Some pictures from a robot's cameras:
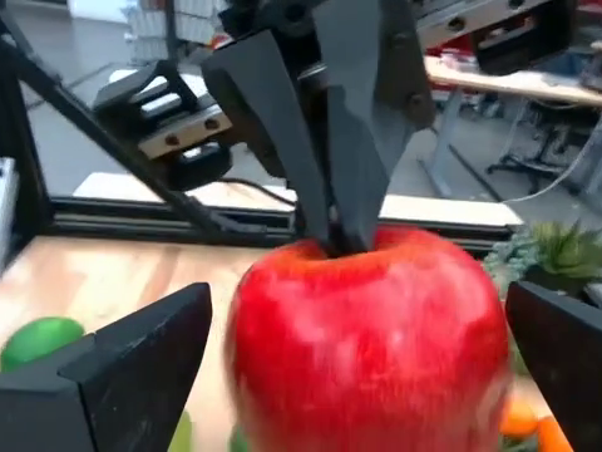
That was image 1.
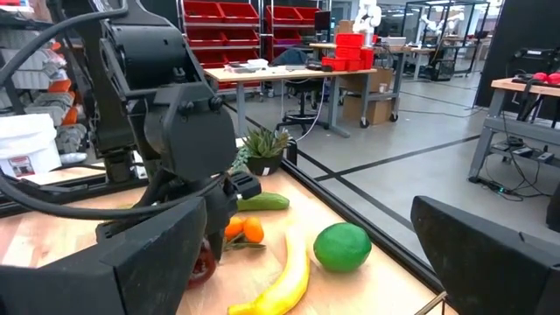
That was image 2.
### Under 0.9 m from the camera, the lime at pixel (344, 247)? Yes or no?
yes

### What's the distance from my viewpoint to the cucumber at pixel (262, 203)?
Somewhere near 0.55 m.

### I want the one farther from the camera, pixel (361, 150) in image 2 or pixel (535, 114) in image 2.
Pixel (361, 150) in image 2 is the farther one.

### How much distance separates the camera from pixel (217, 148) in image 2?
It's roughly 0.23 m from the lens.

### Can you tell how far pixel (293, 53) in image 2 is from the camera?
Approximately 3.31 m.

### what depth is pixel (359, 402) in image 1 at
Maybe 0.08 m.

